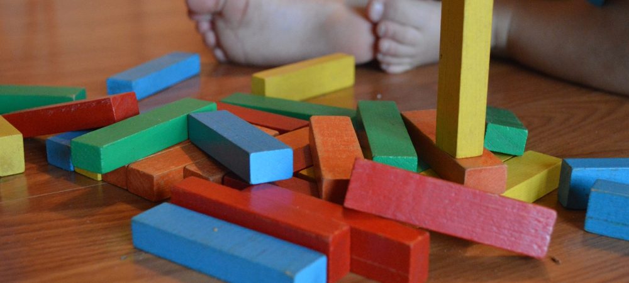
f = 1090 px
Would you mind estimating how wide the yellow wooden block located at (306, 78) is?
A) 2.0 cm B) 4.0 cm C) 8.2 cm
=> A)
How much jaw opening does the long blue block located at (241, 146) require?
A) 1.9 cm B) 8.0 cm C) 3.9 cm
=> A)
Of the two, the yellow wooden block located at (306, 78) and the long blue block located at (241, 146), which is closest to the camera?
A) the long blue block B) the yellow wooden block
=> A)
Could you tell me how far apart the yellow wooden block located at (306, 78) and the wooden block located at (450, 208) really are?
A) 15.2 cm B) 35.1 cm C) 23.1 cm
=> C)
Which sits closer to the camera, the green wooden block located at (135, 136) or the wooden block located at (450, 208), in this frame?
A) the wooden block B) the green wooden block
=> A)
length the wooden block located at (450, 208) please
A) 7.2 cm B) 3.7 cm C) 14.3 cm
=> A)
